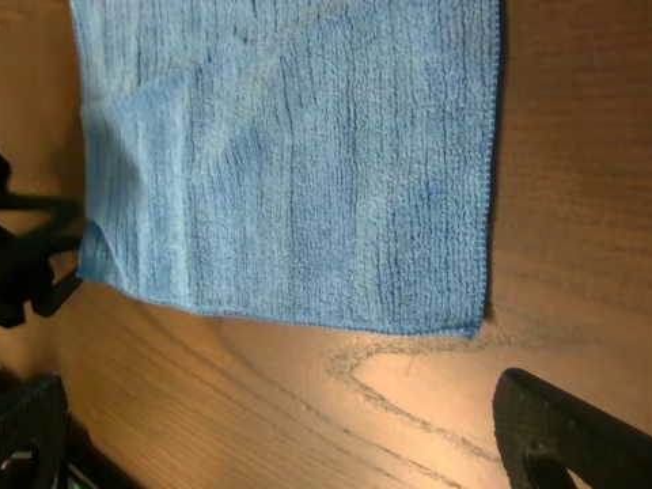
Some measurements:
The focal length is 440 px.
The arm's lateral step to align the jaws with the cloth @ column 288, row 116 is 0.6 cm right.
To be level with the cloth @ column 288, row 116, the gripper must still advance 17.0 cm.
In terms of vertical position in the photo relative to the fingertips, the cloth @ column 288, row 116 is further up.
